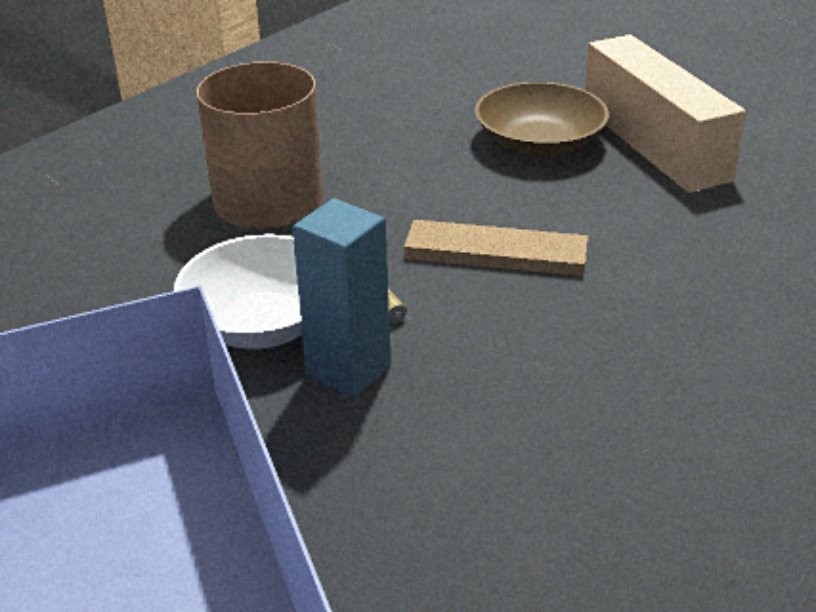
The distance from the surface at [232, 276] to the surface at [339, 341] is 0.13 m.
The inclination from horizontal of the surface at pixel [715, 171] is 90°.
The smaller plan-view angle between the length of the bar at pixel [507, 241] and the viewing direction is 78°.
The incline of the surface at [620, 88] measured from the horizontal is 90°.
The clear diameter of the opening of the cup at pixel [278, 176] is 0.08 m.
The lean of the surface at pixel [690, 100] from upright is 89°.
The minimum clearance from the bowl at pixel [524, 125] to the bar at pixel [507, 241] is 0.10 m.
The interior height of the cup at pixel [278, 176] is 0.09 m.
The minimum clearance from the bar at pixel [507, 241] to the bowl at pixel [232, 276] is 0.07 m.
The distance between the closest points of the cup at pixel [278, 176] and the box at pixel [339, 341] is 0.14 m.
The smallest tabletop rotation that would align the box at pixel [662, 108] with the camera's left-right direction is 68°.
